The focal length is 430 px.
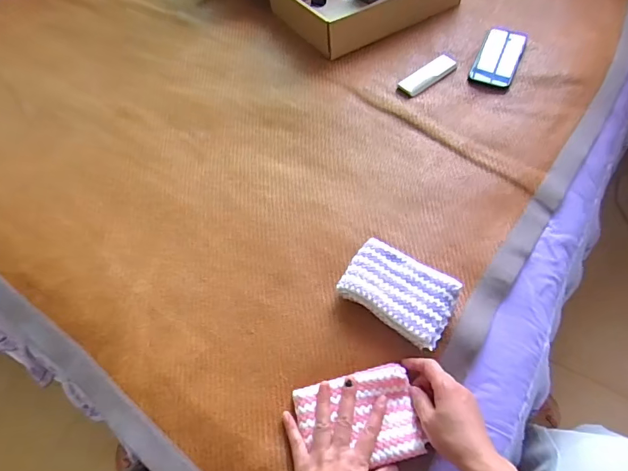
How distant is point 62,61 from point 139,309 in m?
0.619

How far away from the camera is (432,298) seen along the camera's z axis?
56.7 cm

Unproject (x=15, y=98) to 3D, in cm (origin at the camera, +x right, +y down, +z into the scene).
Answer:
(-58.2, -26.8, 83.3)

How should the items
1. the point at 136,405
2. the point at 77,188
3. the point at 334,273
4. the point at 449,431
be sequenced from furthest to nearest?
the point at 77,188
the point at 334,273
the point at 136,405
the point at 449,431

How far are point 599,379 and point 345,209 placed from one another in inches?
34.02

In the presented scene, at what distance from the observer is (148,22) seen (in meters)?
0.986

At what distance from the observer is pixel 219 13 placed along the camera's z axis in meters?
1.006

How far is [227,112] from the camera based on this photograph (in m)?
0.812

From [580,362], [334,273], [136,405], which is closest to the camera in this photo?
[136,405]

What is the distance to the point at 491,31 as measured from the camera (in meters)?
0.852

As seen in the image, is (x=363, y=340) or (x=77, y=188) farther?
(x=77, y=188)

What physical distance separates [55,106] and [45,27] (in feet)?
0.989

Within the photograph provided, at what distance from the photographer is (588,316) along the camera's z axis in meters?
1.104

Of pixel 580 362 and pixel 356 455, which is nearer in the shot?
pixel 356 455

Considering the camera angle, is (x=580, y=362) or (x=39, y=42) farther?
(x=580, y=362)

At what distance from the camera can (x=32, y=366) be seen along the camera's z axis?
2.211ft

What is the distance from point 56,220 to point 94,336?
0.214 m

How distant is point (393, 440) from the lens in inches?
19.71

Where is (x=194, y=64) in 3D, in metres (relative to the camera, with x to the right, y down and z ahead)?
(-0.248, -0.357, 0.889)

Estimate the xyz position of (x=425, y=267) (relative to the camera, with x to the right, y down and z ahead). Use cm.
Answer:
(15.5, 4.5, 59.6)

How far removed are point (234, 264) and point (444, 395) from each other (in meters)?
0.339

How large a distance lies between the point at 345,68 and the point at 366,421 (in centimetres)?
66.1

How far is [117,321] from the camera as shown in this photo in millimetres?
603
